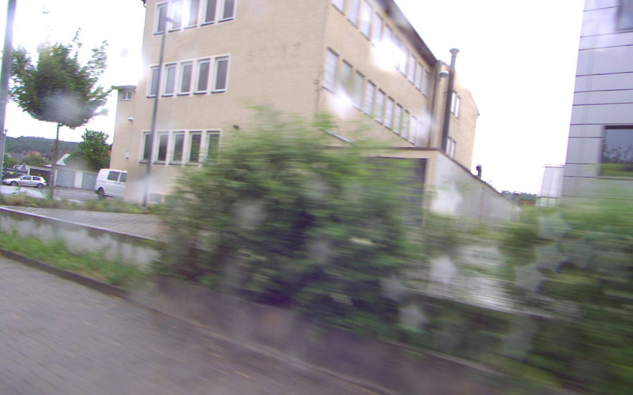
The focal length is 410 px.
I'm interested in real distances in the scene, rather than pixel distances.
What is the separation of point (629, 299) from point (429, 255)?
1.44m

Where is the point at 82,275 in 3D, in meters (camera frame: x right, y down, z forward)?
(-3.34, 1.08, 6.01)

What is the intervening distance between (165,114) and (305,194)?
2040 cm

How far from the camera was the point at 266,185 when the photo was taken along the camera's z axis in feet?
12.8

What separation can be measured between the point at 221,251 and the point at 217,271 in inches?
8.4

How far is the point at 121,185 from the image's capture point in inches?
1033

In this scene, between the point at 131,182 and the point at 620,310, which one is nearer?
the point at 620,310

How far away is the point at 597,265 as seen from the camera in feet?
7.80

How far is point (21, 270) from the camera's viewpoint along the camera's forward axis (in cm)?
656

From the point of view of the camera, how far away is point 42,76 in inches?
490

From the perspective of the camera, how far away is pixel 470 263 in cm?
323

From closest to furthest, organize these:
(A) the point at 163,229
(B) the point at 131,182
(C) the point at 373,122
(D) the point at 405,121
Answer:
(D) the point at 405,121
(C) the point at 373,122
(A) the point at 163,229
(B) the point at 131,182

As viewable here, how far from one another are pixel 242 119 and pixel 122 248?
13.2 m

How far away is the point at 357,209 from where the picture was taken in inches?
139

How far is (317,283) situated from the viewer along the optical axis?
3.65 meters

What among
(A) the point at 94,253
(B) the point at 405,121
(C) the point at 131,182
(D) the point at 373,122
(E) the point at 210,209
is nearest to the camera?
(B) the point at 405,121

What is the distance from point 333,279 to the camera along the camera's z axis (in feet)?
11.0

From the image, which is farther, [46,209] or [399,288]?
[46,209]

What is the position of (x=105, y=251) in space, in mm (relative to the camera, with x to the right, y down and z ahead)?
(-3249, 807, 6514)

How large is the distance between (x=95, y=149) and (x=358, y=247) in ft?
266

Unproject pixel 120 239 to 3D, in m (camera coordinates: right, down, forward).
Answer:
(-3.00, 0.63, 6.47)

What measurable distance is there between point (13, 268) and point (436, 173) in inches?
450

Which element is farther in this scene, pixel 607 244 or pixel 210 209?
pixel 210 209
